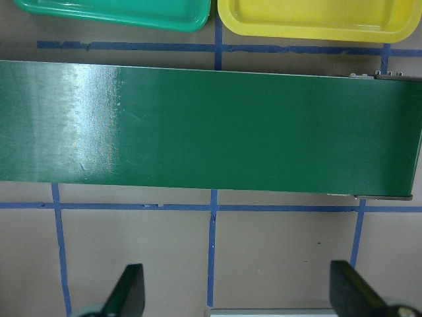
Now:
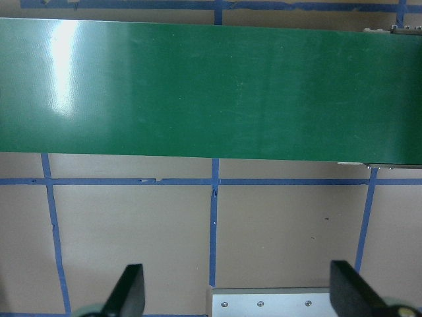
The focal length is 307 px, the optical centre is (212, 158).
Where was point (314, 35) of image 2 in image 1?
[306, 80]
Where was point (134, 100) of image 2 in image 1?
[141, 137]
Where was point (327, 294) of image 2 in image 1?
[319, 315]
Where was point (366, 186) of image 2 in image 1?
[356, 213]
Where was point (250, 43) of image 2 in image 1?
[247, 87]
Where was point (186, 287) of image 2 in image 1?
[185, 307]
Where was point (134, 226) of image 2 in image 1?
[136, 249]
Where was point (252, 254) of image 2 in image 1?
[249, 276]
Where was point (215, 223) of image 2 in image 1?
[213, 246]
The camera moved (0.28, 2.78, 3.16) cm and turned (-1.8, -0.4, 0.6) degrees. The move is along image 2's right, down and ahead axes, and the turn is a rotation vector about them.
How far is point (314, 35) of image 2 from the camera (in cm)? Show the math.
Same point in image 1: (306, 80)
Lens distortion: small
Corrected for the turn = (306, 80) rotated by (1.8, 0.4, -0.6) degrees = (308, 68)
Parallax in y = 68 - 35 = 33 px
Pixels from centre = 68 - 158 = -90 px
Depth = (focal length · move down - pixels from centre · move ahead) / parallax = (307 · 2.78 - (-90) · 3.16) / 33 = (853.46 - (-284.4)) / 33 = 1137.86 / 33 = 34.5 cm
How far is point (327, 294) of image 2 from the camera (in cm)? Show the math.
Same point in image 1: (319, 315)
Lens distortion: small
Corrected for the turn = (319, 315) rotated by (1.8, 0.4, -0.6) degrees = (321, 302)
Parallax in y = 302 - 294 = 8 px, too small to triangulate
Depth by eye ≈ 50.6 cm
